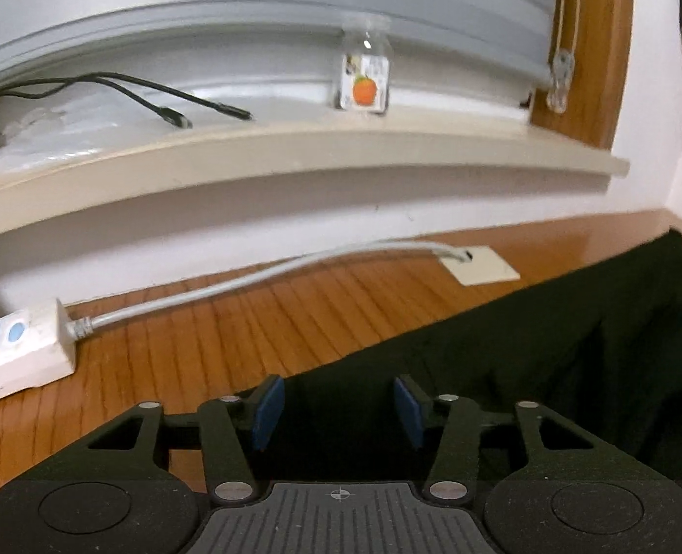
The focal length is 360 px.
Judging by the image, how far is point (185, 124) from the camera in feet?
0.63

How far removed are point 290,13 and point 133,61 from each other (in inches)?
5.11

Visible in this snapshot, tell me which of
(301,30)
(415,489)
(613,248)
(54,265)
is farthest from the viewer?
(613,248)

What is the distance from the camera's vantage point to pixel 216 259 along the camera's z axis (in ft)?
0.88

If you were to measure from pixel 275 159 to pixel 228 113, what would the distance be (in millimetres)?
46

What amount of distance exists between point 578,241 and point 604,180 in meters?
0.18

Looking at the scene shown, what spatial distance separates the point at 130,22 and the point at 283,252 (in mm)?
225

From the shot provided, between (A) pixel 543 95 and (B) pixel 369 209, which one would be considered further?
(A) pixel 543 95

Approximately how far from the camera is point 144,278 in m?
0.24

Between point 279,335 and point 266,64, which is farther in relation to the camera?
point 266,64

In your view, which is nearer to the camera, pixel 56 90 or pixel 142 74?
pixel 56 90

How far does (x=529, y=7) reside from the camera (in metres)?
0.32

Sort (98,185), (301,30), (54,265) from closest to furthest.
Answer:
(98,185) → (54,265) → (301,30)

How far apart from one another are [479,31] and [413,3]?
3.75 inches

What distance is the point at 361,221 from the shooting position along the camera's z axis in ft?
1.01

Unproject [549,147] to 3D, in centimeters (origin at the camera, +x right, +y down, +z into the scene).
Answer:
(20.9, -13.1, 31.0)

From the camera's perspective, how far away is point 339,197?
28.9cm

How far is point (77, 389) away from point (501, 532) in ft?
0.70

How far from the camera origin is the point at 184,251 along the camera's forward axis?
25.2 centimetres

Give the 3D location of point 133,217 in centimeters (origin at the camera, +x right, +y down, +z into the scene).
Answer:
(-14.2, -4.2, 22.2)

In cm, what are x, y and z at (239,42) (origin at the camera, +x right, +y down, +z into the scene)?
(-8.4, -19.5, 25.2)

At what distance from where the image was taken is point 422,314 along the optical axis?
0.25 metres

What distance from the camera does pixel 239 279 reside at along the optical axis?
9.73 inches
